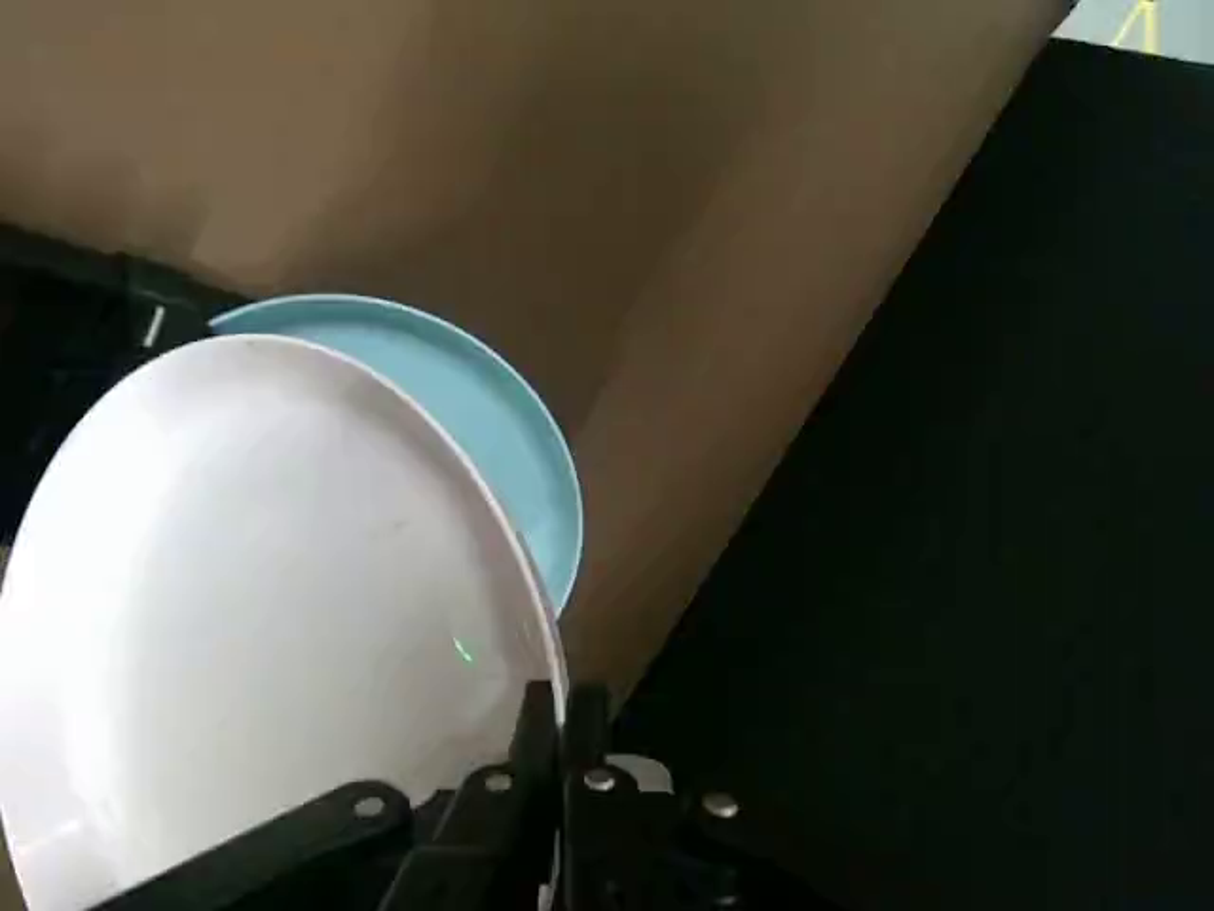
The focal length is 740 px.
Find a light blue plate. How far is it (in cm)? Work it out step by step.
Pixel: (458, 378)
Endpoints: (300, 296), (581, 528)
Size in the image = sqrt((581 - 300)**2 + (528 - 296)**2) = 364 px
Real size ~ 13.2 cm
Depth = focal length * real size / size in the image = 740 * 13.2 / 364 = 26.8 cm
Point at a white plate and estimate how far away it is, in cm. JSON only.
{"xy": [272, 598], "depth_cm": 17.5}
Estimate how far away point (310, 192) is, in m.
0.286
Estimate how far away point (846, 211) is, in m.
0.537
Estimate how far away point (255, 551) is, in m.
0.177
